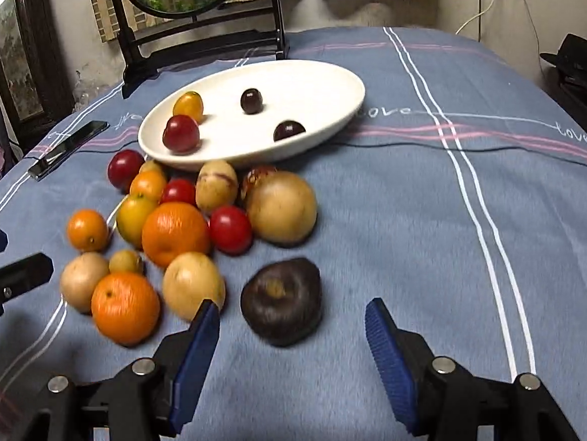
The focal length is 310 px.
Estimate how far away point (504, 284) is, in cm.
15.3
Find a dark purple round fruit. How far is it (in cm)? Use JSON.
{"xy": [288, 128], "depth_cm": 25.6}
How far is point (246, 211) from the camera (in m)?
0.20
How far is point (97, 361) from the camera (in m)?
0.15
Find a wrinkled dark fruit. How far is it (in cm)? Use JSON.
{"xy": [280, 301], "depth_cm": 14.8}
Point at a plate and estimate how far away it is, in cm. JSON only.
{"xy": [316, 94], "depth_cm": 35.1}
